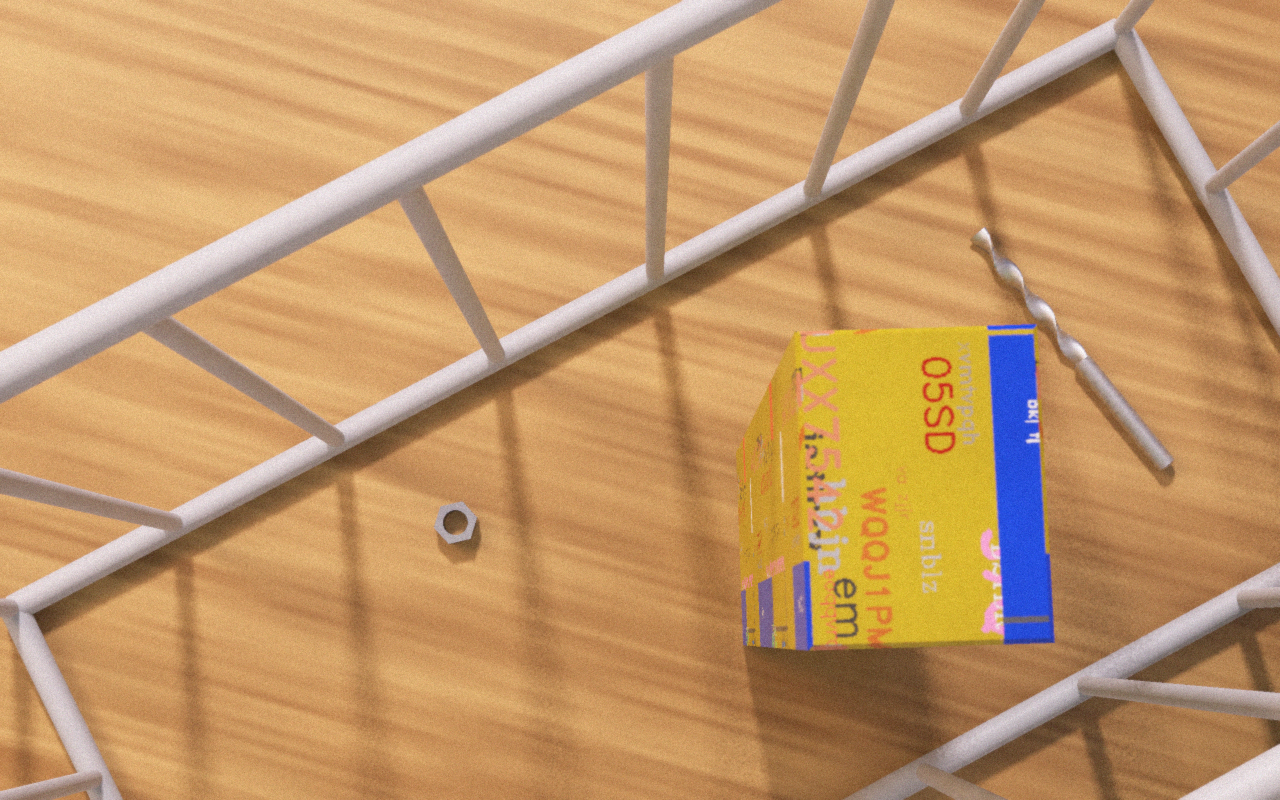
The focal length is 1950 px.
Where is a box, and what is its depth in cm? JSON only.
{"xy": [897, 493], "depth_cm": 29.4}
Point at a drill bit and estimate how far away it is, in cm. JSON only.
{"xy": [1079, 358], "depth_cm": 49.3}
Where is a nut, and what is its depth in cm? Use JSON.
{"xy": [443, 516], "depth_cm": 48.7}
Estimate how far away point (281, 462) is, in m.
0.486
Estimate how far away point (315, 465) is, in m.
0.489
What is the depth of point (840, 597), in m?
0.292
